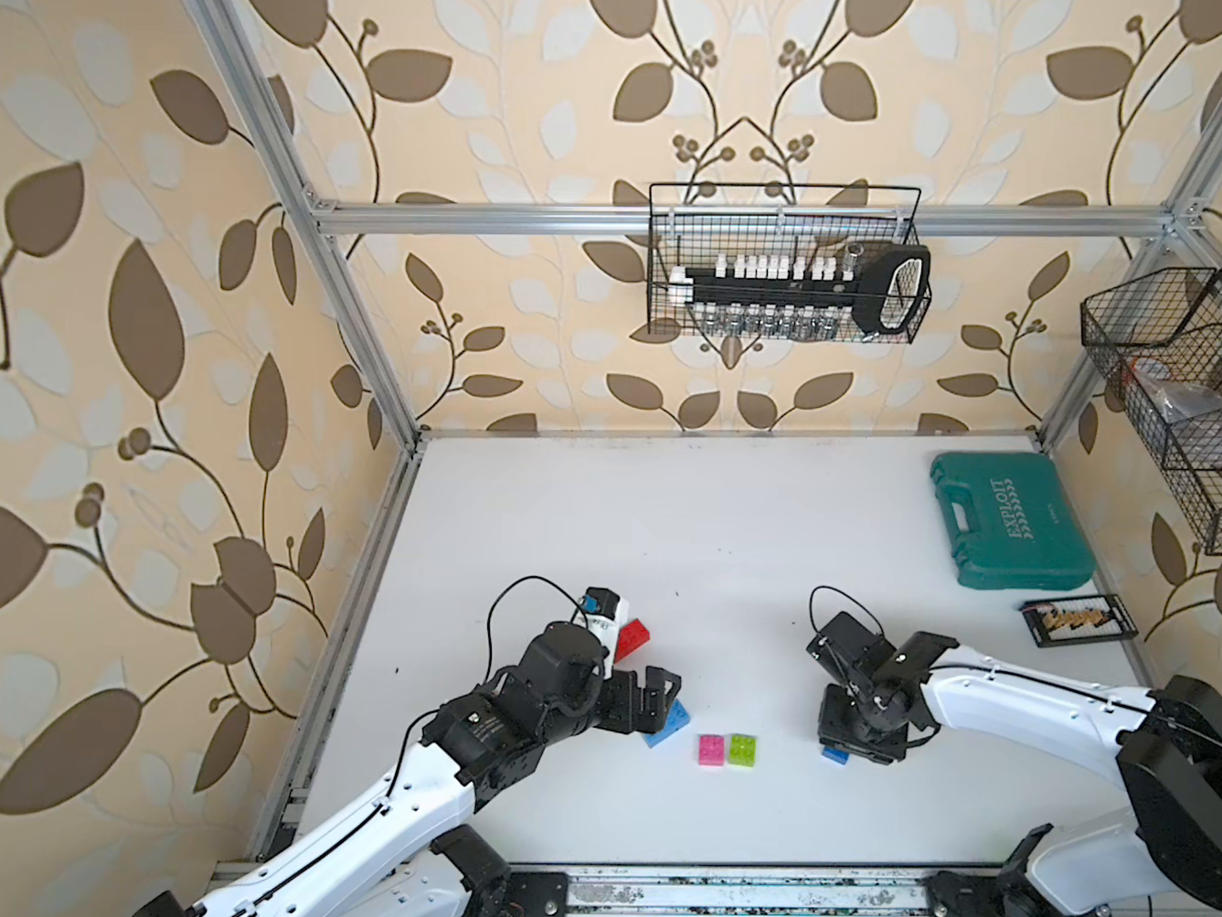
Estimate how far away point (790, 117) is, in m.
0.847
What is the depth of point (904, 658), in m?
0.650
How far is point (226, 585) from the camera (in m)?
0.796
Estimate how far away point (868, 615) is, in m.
0.823
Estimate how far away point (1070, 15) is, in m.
0.764
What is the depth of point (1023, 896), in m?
0.653
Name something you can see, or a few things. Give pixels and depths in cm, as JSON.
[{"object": "plastic bag in basket", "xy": [1206, 427], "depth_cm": 71.3}, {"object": "green plastic tool case", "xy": [1011, 517], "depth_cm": 104.4}, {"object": "horizontal aluminium frame bar", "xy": [314, 221], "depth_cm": 93.4}, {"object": "black socket set holder", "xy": [878, 288], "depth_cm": 84.8}]
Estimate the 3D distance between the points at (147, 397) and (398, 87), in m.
0.467
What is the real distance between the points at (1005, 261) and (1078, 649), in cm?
56.8
